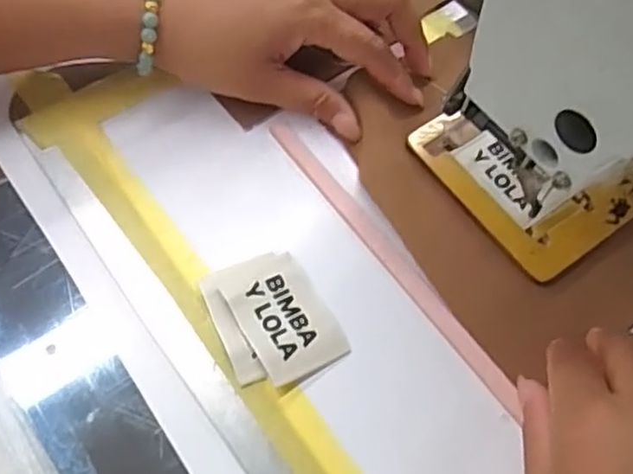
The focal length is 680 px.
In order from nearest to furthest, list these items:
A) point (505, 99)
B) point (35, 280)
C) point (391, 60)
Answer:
1. point (505, 99)
2. point (35, 280)
3. point (391, 60)

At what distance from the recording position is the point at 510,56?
0.856 ft

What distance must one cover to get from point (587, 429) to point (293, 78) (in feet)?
0.725

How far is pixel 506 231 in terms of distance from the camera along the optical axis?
351 mm

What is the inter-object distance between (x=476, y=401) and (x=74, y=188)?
223 millimetres

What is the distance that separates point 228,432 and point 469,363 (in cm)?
11.4

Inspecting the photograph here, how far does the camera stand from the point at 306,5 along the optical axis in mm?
337

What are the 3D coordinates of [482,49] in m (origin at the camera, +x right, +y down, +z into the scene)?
(0.065, -0.073, 0.269)

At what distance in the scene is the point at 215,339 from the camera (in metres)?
0.313

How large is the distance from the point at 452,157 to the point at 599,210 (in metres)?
0.080

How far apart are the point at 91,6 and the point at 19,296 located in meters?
0.142

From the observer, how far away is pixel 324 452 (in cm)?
29.4

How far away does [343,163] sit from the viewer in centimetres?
36.1

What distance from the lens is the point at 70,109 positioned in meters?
0.366

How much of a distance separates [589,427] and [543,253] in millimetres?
128

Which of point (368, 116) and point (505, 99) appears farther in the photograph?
point (368, 116)

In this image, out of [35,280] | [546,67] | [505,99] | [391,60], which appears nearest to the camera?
[546,67]

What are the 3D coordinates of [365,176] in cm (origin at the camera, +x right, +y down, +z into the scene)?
(2.5, -3.2, 35.4)

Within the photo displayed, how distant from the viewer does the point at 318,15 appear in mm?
338

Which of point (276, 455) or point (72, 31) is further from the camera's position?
point (72, 31)

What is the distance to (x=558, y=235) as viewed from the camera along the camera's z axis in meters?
0.348

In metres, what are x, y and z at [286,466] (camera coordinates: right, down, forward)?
(-0.013, 0.098, 0.293)

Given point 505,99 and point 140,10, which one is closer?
point 505,99
